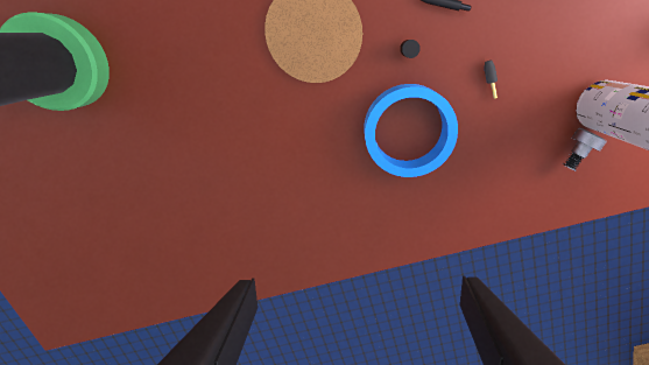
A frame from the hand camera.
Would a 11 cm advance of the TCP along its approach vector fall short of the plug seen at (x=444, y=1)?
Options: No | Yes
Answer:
Yes
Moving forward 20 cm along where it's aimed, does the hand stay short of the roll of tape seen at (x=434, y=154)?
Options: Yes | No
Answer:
Yes
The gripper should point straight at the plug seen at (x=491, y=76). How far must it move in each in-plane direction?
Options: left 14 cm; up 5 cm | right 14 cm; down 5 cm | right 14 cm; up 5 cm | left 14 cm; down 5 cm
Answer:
right 14 cm; up 5 cm
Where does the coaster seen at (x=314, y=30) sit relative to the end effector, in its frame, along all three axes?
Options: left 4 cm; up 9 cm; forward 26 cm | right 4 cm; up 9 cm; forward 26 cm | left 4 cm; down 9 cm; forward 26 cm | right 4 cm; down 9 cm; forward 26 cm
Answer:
left 4 cm; up 9 cm; forward 26 cm
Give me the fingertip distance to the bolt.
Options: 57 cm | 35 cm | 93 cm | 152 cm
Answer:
35 cm
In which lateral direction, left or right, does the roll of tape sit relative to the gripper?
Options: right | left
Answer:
right
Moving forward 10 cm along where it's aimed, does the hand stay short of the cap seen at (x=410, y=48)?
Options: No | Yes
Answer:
Yes
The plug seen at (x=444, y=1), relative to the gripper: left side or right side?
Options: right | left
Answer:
right
